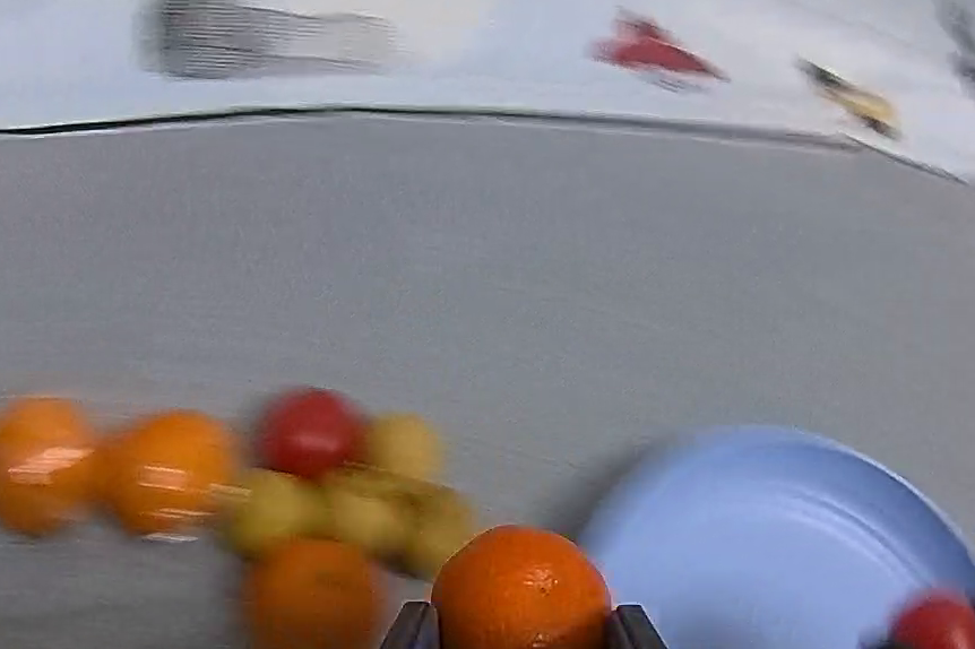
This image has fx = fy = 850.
I'm curious how wide the red tomato at (x=309, y=433) is. [cm] Round it. Just the number.
=> 3
between the red tomato at (x=309, y=433) and the bare round orange at (x=523, y=602) which is further from camera
=> red tomato
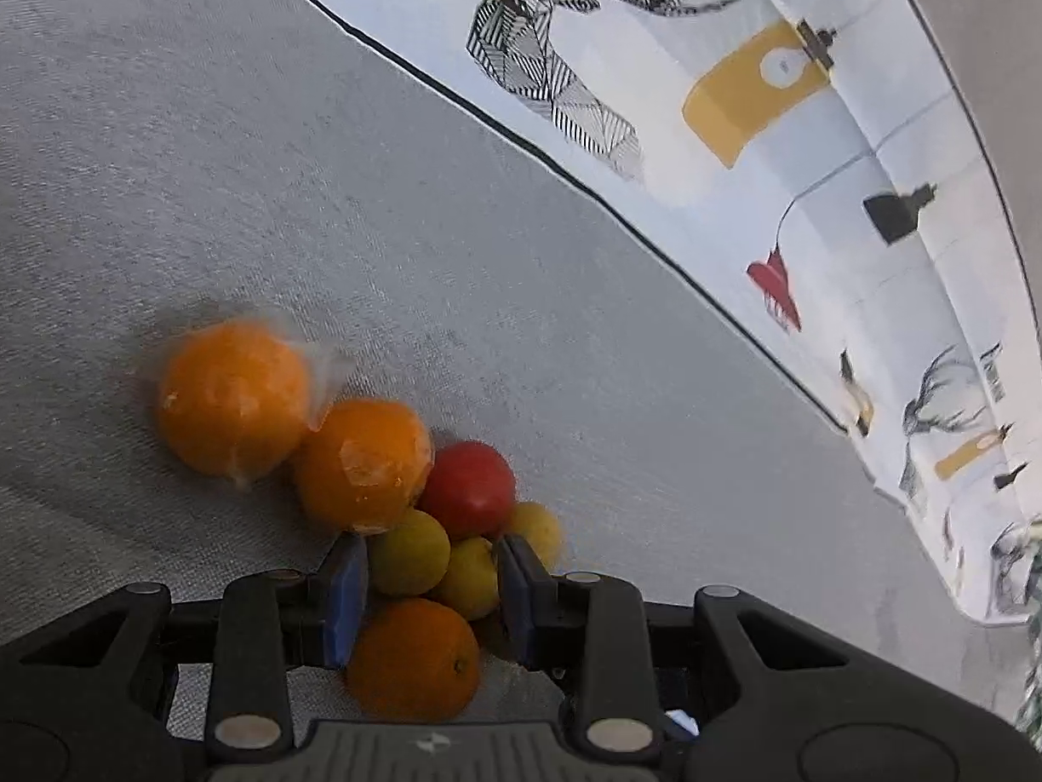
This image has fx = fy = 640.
I'm curious how wide the orange at (x=362, y=469) is. [cm] Round it. Just the number.
=> 3
between the orange at (x=362, y=469) and the red fruit which is further from camera
=> red fruit
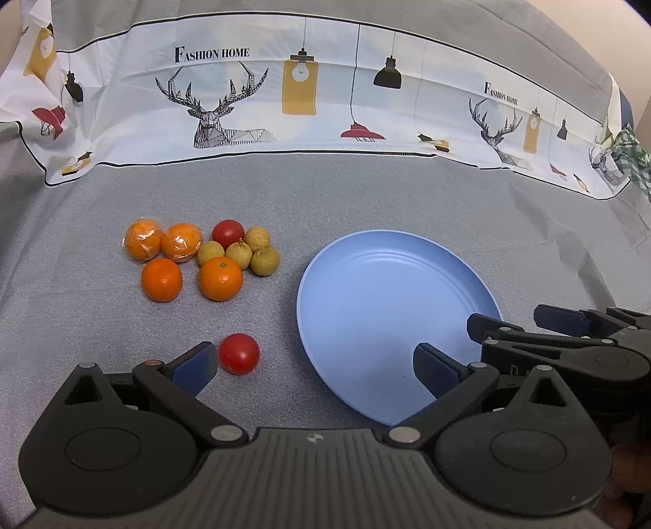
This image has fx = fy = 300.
between the bare round orange at (x=220, y=274) and the blue plate which is further from camera
=> blue plate
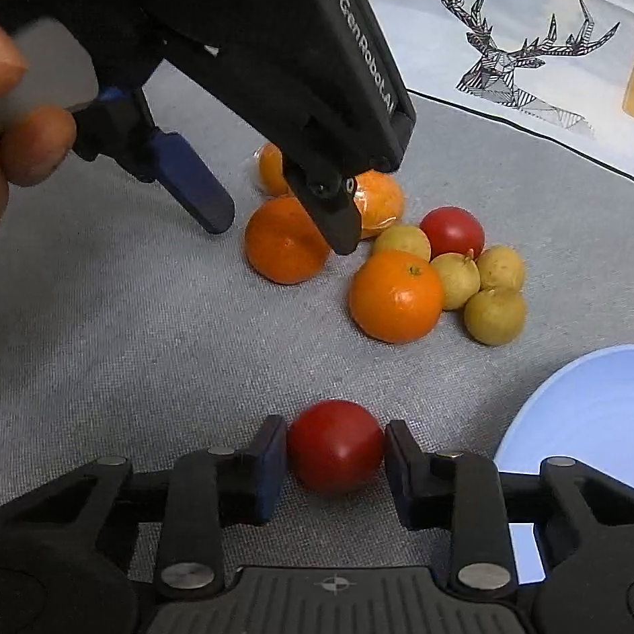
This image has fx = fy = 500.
between the red tomato at (x=335, y=442) and the orange at (x=395, y=294) which is further from camera
=> orange
